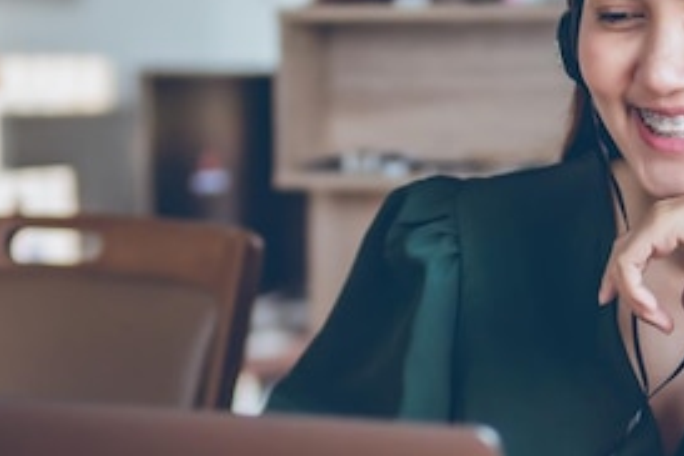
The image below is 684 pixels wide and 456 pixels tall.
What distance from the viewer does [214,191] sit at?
6405 millimetres

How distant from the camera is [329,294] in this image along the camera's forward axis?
12.8 feet

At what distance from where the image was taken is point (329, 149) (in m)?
3.97

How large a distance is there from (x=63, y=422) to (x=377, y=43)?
304 cm

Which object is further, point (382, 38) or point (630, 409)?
point (382, 38)

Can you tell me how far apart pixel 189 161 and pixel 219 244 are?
467cm

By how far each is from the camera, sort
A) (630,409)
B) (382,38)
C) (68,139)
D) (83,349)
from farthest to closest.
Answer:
(68,139), (382,38), (83,349), (630,409)

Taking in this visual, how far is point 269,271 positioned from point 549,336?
500 cm

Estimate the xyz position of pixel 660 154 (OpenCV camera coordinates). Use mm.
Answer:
(211, -49, 1426)

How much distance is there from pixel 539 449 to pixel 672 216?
0.81 feet

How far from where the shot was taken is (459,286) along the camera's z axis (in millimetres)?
1598

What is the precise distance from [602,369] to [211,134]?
5.10 m

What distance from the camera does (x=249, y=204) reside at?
647 centimetres

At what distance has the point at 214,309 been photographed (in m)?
1.82

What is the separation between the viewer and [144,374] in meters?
1.81

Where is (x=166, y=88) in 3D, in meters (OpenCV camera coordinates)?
(-0.52, -0.41, 6.48)

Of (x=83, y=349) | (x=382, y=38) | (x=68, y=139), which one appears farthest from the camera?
(x=68, y=139)

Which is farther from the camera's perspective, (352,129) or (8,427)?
(352,129)

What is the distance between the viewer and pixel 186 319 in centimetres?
182

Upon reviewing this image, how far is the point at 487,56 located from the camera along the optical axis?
151 inches

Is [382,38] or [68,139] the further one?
[68,139]

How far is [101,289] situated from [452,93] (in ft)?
6.82

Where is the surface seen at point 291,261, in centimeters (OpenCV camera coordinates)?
(-15, 10, 658)
